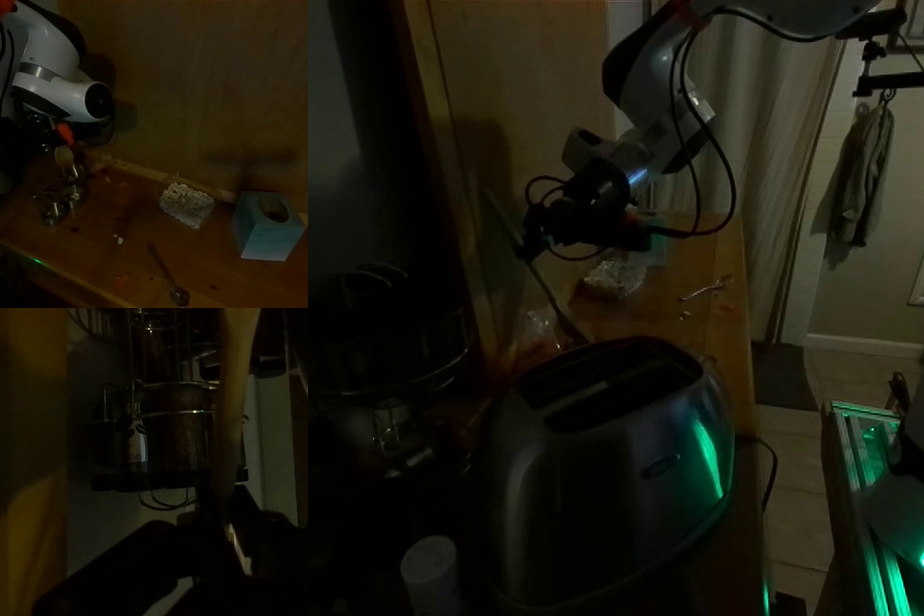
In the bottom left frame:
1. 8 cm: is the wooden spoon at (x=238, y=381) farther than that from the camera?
yes
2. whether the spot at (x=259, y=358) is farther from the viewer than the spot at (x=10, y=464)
yes
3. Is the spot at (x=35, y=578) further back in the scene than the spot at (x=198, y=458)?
no
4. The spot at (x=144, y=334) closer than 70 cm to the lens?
yes
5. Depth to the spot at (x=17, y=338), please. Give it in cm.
approximately 16.3 cm
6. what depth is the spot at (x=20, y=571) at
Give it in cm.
approximately 17.1 cm
